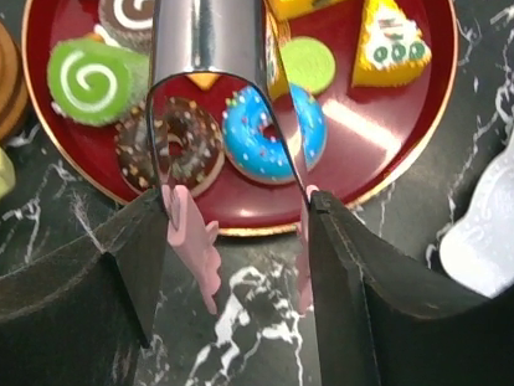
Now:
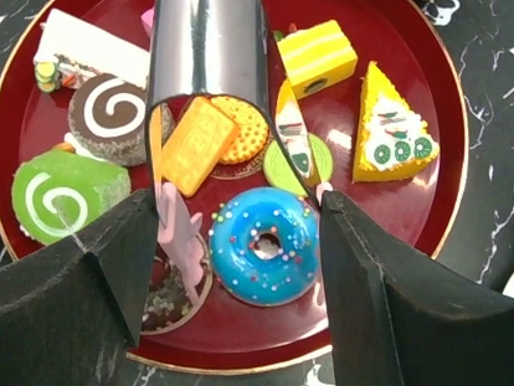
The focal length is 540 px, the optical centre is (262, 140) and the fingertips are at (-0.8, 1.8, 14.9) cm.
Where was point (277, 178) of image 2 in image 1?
[286, 69]
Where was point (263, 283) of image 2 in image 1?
[271, 158]
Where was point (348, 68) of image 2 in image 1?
out of view
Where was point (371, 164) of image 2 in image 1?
[370, 63]
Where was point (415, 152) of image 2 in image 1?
[409, 54]
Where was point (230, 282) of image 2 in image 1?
[240, 156]
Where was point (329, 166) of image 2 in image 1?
[332, 68]
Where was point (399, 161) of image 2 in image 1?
[395, 61]
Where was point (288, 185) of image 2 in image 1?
[295, 78]
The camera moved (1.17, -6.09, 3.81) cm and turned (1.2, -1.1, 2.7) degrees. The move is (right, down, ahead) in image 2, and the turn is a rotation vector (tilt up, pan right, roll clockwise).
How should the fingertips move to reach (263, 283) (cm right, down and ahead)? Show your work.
Same point in image 1: (271, 158)
Lens distortion: small
Corrected for the turn = (271, 158) rotated by (-1.2, 1.1, -2.7) degrees = (282, 169)
Disparity in y = 169 - 283 = -114 px
Pixels from centre = 169 - 140 = 29 px
Depth = (focal length * move down - pixels from centre * move ahead) / disparity = (540 * (-6.09) - 29 * 3.81) / (-114) = (-3288.6 - 110.49) / (-114) = -3399.09 / (-114) = 29.8 cm
Right of the camera = (x - centre x) * depth / focal length = (263 - 262) * 29.8 / 540 = 0.1 cm
Down from the camera = (y - centre y) * depth / focal length = (283 - 140) * 29.8 / 540 = 7.9 cm
Offset = (right, down, depth) - fingertips = (0.1, 7.9, 29.8) - (-0.8, 1.8, 14.9) = (0.9, 6.1, 14.9) cm
Would the fingertips close on that exact spot? no
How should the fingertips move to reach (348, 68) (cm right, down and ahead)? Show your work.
Same point in image 1: out of view, so can't triangulate
Estimated depth ≈ 35.7 cm
Right of the camera = (x - centre x) * depth / focal length = (348 - 262) * 35.7 / 540 = 5.7 cm
Down from the camera = (y - centre y) * depth / focal length = (68 - 140) * 35.7 / 540 = -4.8 cm
Offset = (right, down, depth) - fingertips = (5.7, -4.8, 35.7) - (-0.8, 1.8, 14.9) = (6.5, -6.6, 20.8) cm
Would the fingertips close on that exact spot? no
